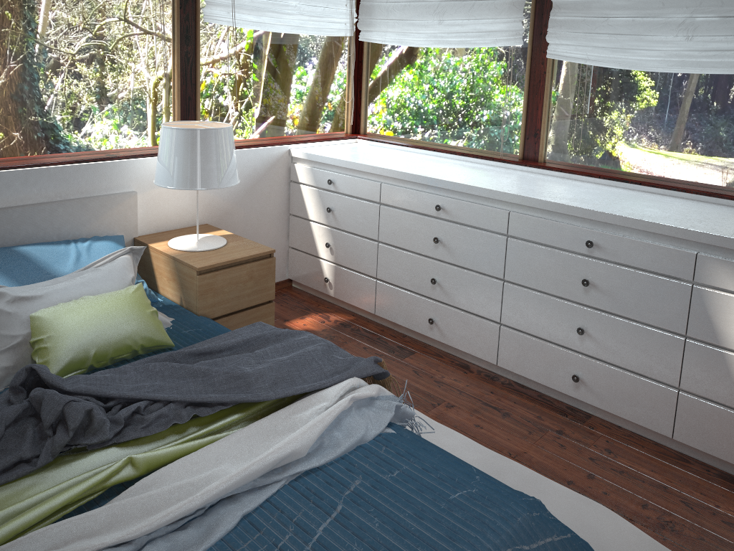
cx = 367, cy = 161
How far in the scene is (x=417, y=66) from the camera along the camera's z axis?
400 cm

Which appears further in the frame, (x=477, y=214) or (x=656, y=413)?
(x=477, y=214)

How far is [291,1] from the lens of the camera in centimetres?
380

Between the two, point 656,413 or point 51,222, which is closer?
point 656,413

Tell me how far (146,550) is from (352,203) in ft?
7.33

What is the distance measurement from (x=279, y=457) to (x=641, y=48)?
7.84 feet

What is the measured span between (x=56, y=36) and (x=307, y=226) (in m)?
1.70

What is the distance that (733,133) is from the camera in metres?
2.80

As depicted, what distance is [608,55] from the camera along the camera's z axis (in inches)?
121

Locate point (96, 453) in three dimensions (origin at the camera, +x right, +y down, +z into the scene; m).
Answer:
(-0.72, 0.78, 1.67)

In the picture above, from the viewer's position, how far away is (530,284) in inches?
109

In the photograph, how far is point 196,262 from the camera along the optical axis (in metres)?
2.80

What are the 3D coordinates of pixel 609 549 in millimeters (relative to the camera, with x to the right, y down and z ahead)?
(732, 1167, 1887)

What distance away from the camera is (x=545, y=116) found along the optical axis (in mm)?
3402

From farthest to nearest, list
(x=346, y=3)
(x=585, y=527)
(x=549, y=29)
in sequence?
(x=346, y=3) > (x=549, y=29) > (x=585, y=527)

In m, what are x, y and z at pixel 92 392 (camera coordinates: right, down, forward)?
(-0.78, 0.66, 1.78)

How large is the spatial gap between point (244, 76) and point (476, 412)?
2222 mm

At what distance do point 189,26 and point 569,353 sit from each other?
2.49 meters

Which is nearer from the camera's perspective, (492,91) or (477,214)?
(477,214)

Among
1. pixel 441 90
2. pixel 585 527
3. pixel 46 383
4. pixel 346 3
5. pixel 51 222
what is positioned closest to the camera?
pixel 46 383

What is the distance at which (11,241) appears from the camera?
2.72m

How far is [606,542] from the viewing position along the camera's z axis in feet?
6.27

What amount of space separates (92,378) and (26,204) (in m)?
1.21
